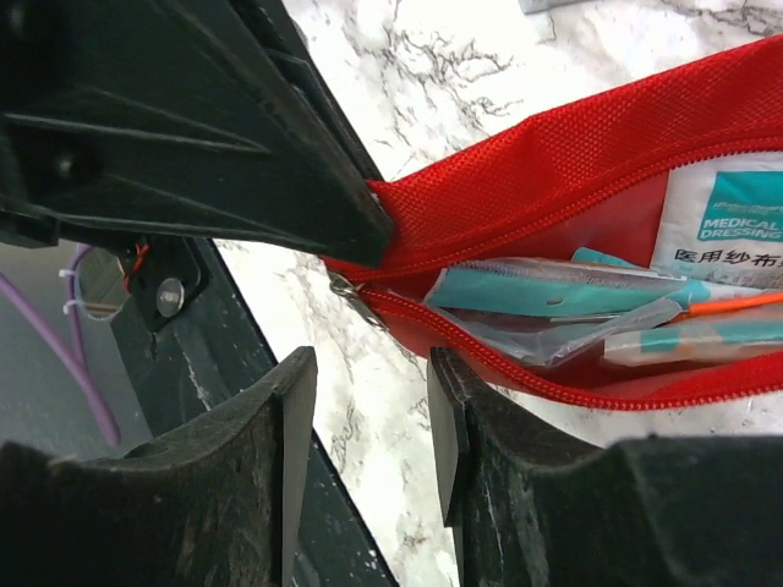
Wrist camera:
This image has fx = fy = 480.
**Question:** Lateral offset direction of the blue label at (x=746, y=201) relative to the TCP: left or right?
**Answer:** Right.

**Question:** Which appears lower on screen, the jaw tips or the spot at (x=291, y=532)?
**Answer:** The spot at (x=291, y=532).

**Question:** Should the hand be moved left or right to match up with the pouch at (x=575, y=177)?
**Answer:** Right.

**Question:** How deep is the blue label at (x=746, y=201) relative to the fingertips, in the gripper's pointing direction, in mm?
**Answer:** 17 mm.

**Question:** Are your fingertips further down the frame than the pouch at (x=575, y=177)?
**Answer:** Yes.

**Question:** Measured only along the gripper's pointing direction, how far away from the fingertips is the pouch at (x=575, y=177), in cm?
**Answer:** 1.1 cm.

